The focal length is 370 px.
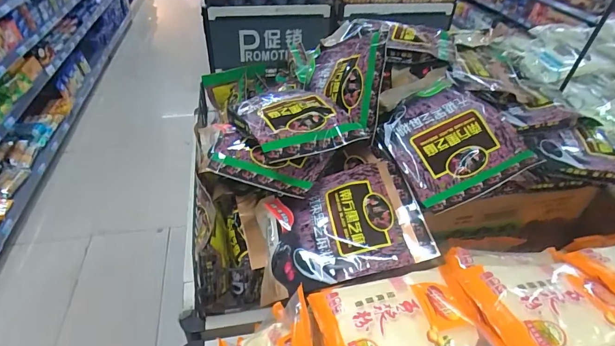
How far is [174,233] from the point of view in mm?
2016

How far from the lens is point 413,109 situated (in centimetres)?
74.9

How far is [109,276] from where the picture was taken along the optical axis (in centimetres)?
199.7

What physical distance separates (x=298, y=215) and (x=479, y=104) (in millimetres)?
425

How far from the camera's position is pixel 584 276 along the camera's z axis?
0.58m

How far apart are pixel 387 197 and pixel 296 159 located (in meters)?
0.19

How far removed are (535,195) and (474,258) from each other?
1.023ft

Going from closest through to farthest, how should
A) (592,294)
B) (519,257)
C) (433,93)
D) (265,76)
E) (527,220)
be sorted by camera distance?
(592,294) < (519,257) < (433,93) < (527,220) < (265,76)

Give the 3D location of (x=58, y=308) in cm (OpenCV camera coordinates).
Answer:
(-130.0, 71.0, 191.5)

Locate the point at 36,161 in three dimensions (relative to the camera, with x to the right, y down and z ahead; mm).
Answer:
(-1645, -71, 2243)

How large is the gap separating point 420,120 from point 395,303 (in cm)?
36.8

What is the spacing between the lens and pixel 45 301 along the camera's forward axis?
1.90 metres

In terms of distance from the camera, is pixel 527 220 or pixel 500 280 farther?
pixel 527 220

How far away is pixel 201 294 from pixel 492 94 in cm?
78.3

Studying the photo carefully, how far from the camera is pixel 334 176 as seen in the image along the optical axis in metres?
0.76

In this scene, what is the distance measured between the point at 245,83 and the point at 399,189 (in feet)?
2.64

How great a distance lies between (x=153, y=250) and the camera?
2.02 metres

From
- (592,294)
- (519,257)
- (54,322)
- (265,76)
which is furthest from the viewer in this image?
(54,322)

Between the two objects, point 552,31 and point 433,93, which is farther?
point 552,31

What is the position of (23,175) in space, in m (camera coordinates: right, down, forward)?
(-1.645, 0.016, 2.142)

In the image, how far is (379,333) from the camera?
507mm

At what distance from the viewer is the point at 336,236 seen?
675 mm
